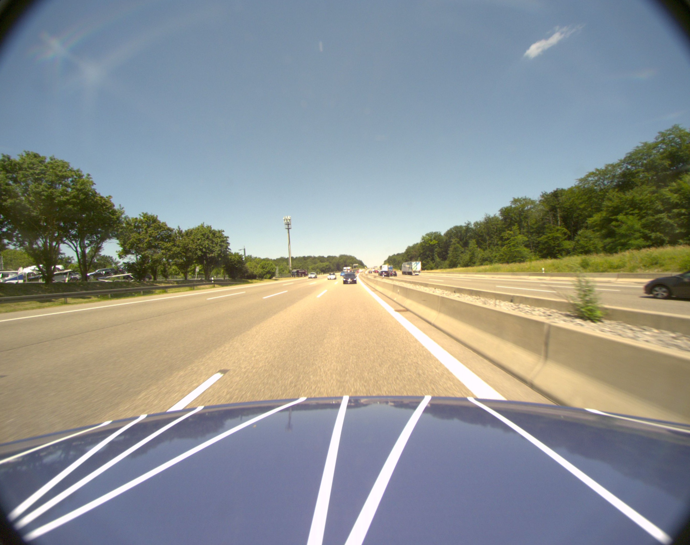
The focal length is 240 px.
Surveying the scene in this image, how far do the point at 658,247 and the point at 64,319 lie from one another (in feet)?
189

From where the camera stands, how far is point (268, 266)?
7030 centimetres

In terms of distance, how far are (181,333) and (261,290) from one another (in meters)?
16.9

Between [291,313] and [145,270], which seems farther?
[145,270]

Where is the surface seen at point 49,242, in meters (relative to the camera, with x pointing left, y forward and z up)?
(24.95, 20.35, 2.73)

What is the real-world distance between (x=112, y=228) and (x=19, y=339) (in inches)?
842

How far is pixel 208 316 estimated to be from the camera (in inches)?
387

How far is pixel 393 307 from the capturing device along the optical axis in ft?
35.9

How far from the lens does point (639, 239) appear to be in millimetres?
32905

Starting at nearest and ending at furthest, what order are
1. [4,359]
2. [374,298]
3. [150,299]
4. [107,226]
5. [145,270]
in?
[4,359], [374,298], [150,299], [107,226], [145,270]

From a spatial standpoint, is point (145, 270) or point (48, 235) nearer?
point (48, 235)

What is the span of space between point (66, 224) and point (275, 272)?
51135 millimetres

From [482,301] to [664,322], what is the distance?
4743 millimetres

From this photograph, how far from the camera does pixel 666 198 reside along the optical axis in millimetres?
31525

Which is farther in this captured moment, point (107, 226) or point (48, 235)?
point (107, 226)

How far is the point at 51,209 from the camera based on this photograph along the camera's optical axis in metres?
20.1

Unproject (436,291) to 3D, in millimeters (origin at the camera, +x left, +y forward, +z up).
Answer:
(-4434, 11964, -805)

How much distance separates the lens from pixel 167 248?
35921 millimetres

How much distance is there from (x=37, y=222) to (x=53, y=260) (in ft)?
10.1

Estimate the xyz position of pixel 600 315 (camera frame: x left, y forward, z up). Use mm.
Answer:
(-8405, 8011, -1332)

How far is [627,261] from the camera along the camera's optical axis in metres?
25.4

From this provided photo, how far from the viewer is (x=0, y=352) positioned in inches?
222

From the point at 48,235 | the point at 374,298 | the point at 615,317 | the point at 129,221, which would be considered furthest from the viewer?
the point at 129,221
